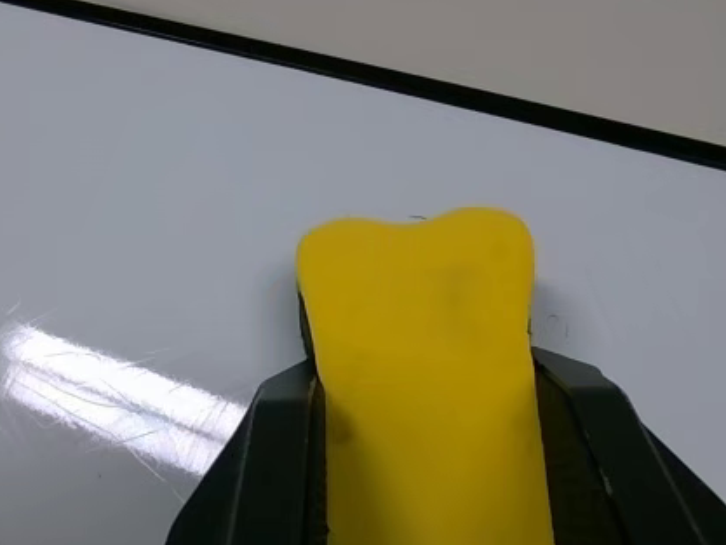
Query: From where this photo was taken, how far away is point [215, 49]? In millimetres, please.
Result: around 141 millimetres
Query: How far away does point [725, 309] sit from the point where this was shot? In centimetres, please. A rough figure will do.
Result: around 11 centimetres
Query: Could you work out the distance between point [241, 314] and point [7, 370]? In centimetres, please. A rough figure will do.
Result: around 4 centimetres
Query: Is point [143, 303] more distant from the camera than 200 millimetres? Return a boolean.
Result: false
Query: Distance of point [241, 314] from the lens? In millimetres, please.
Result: around 114 millimetres
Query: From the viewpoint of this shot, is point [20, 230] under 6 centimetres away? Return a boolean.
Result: false
